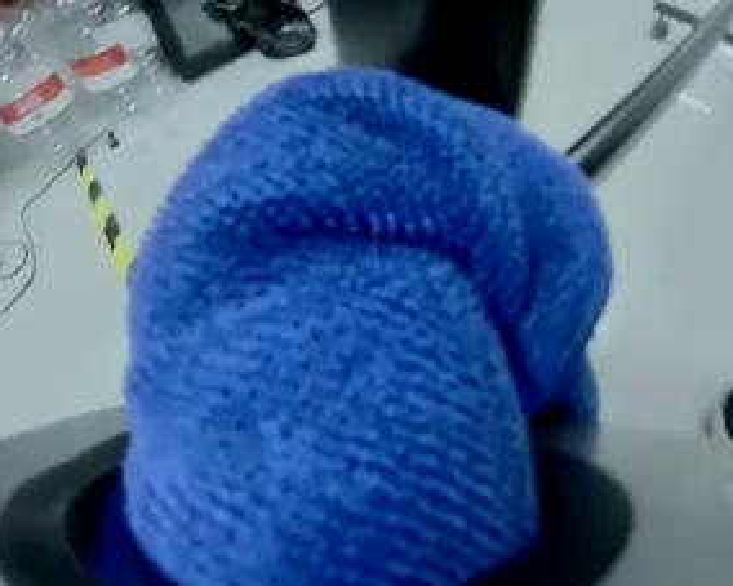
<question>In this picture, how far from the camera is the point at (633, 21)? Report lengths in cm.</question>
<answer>Somewhere near 84.8 cm.</answer>
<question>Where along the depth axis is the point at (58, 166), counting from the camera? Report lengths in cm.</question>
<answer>80.8 cm or so.</answer>
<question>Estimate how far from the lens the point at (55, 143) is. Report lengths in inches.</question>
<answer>29.5 in from the camera.</answer>
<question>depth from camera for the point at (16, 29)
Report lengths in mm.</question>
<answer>Maybe 526 mm.</answer>
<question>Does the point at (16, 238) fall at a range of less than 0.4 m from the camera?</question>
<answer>no</answer>
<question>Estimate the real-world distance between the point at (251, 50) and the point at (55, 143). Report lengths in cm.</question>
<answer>They're about 61.3 cm apart.</answer>
